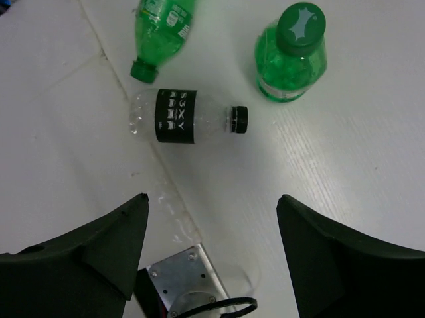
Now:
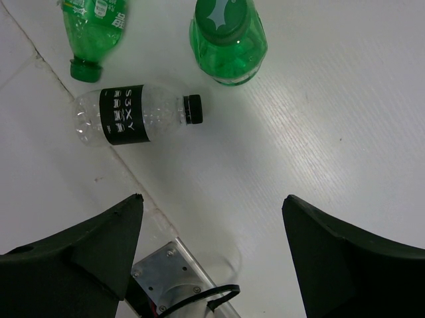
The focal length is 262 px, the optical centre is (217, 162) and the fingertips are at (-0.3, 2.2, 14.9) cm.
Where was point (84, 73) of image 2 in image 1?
[143, 73]
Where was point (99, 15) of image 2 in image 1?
[169, 24]
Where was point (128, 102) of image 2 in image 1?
[182, 103]
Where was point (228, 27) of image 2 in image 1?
[306, 40]
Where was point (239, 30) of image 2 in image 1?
[313, 45]
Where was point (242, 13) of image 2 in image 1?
[320, 30]
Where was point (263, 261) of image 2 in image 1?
[283, 280]
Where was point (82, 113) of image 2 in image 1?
[138, 107]
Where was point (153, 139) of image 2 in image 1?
[198, 142]
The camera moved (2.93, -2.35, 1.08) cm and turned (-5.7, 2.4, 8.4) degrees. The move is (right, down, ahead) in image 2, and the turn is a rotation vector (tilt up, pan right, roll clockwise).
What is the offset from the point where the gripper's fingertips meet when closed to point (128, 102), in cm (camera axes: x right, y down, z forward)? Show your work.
Same point in image 1: (182, 103)
Lens distortion: small
With the camera's turn undone = (182, 103) rotated by (5.7, -2.4, -8.4) degrees = (159, 81)
Shift in x = 159 - 128 = 31 px
Pixels from centre = 159 - 217 = -58 px
Depth = (focal length × move right - pixels from centre × move ahead) / shift = (262 × 2.93 - (-58) × 1.08) / 31 = (767.66 - (-62.64)) / 31 = 830.3 / 31 = 26.8 cm
Right of the camera = (x - centre x) × depth / focal length = (128 - 217) × 26.8 / 262 = -9.1 cm
Down from the camera = (y - centre y) × depth / focal length = (102 - 162) × 26.8 / 262 = -6.1 cm
From the fingertips = (right, down, depth) - fingertips = (-9.1, -6.1, 26.8) - (-0.3, 2.2, 14.9) = (-8.8, -8.3, 11.9) cm
Between the fingers? no
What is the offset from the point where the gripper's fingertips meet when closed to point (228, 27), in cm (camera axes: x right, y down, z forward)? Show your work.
Same point in image 1: (306, 40)
Lens distortion: small
With the camera's turn undone = (306, 40) rotated by (5.7, -2.4, -8.4) degrees = (277, -3)
Shift in x = 277 - 228 = 49 px
Pixels from centre = 277 - 217 = 60 px
Depth = (focal length × move right - pixels from centre × move ahead) / shift = (262 × 2.93 - 60 × 1.08) / 49 = (767.66 - 64.8) / 49 = 702.86 / 49 = 14.3 cm
Right of the camera = (x - centre x) × depth / focal length = (228 - 217) × 14.3 / 262 = 0.6 cm
Down from the camera = (y - centre y) × depth / focal length = (27 - 162) × 14.3 / 262 = -7.4 cm
From the fingertips = (right, down, depth) - fingertips = (0.6, -7.4, 14.3) - (-0.3, 2.2, 14.9) = (0.9, -9.6, -0.6) cm
Between the fingers? no
